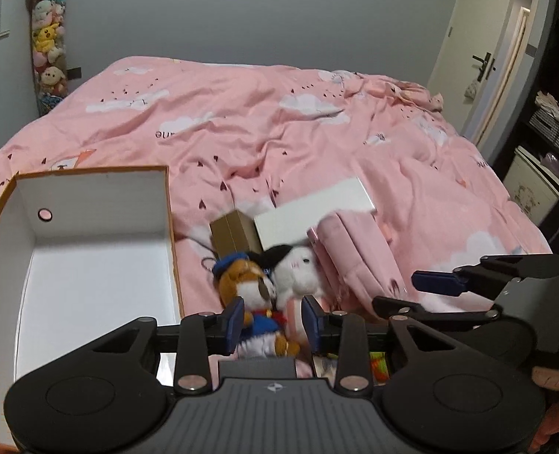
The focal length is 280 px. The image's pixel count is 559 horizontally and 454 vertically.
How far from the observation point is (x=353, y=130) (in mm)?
718

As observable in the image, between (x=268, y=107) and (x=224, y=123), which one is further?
(x=268, y=107)

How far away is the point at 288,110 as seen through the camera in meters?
0.637

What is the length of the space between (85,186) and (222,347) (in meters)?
0.281

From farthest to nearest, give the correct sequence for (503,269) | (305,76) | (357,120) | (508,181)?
(508,181) > (305,76) > (357,120) > (503,269)

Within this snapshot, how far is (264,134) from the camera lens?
0.542m

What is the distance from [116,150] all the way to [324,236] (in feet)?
1.355

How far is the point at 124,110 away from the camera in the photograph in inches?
20.94

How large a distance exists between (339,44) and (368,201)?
1.950 m

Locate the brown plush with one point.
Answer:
(249,289)

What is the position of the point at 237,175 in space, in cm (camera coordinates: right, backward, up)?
(-7.2, -46.8, 8.9)

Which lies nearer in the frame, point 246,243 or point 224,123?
point 246,243

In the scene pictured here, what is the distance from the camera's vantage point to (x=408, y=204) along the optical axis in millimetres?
336

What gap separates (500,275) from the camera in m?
0.160

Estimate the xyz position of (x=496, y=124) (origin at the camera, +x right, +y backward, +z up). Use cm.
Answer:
(164.0, -149.2, 79.2)

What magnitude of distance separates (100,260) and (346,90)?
0.976 metres

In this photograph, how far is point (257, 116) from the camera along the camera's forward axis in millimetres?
586

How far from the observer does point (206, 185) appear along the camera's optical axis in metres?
0.386

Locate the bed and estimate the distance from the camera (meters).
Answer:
[273,119], 0.589 meters
